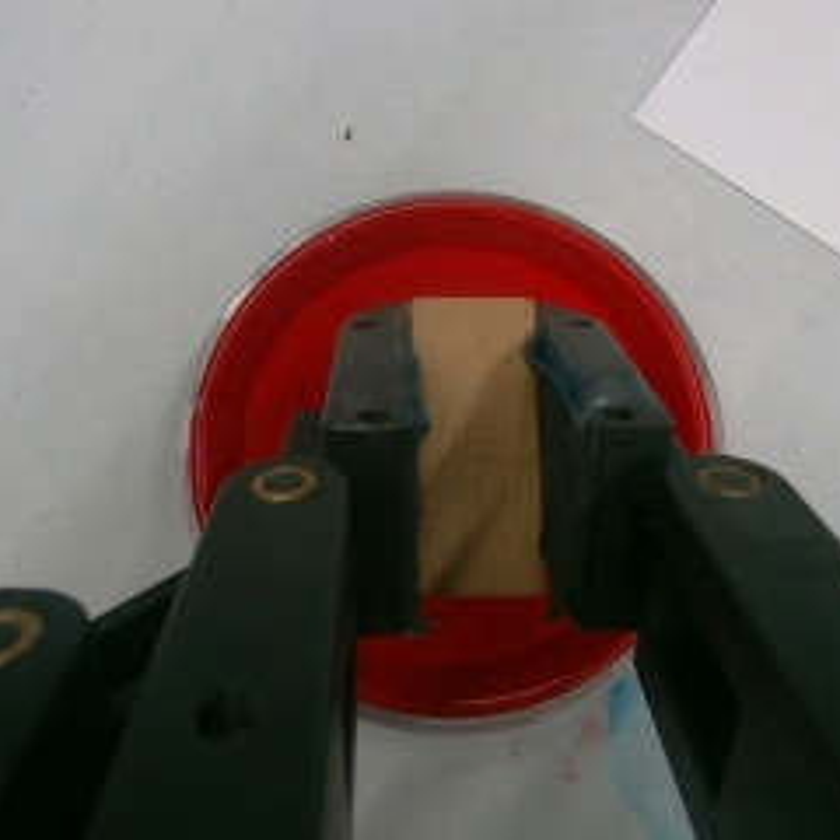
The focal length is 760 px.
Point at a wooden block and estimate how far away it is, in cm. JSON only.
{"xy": [481, 446], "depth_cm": 9.9}
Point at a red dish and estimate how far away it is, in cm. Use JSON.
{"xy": [428, 246], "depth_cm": 11.8}
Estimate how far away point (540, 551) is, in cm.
9.9
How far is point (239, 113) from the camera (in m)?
0.134
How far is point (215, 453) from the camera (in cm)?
11.1
